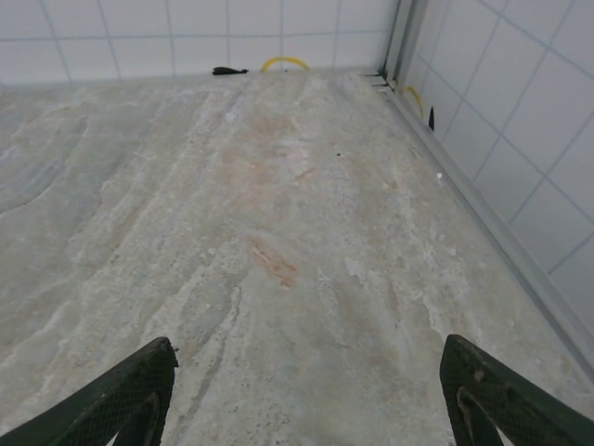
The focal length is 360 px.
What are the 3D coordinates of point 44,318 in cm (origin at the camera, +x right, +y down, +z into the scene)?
(-17.1, 6.3, 23.9)

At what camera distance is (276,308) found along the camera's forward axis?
256mm

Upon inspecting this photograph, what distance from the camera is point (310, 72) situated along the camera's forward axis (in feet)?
1.621

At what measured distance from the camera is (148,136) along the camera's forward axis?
0.376m

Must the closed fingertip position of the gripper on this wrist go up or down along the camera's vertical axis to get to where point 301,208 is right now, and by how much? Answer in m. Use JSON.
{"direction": "up", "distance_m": 0.048}

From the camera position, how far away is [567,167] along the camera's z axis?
1.035 feet

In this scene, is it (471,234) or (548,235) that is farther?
(548,235)

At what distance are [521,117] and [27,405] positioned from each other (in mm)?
455

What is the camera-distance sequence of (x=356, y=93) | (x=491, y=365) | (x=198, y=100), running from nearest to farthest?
1. (x=491, y=365)
2. (x=198, y=100)
3. (x=356, y=93)

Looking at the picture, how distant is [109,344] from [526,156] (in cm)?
39.6

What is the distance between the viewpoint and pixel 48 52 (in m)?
0.444

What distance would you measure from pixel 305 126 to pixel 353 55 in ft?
0.678

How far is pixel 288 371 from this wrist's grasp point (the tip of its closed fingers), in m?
0.145

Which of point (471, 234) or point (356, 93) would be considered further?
point (356, 93)

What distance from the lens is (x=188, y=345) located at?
0.234 m

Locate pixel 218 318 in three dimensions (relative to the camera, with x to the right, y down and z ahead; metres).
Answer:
(-0.056, 0.065, 0.248)

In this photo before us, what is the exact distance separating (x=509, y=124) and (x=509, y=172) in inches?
1.92

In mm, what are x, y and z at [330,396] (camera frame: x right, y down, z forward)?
(18, 105, 219)

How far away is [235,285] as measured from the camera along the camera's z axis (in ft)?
0.871

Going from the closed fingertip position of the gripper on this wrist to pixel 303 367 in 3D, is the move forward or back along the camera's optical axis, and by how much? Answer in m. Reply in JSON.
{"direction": "forward", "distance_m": 0.135}

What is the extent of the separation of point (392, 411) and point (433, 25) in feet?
1.520

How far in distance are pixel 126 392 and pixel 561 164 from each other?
376mm

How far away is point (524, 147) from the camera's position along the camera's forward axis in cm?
35.7

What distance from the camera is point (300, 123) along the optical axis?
411 millimetres

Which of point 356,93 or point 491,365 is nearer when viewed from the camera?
point 491,365

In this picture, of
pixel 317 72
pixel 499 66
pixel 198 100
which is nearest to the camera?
pixel 499 66

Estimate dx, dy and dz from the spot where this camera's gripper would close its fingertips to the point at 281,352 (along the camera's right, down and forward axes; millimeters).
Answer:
(-14, 49, 140)
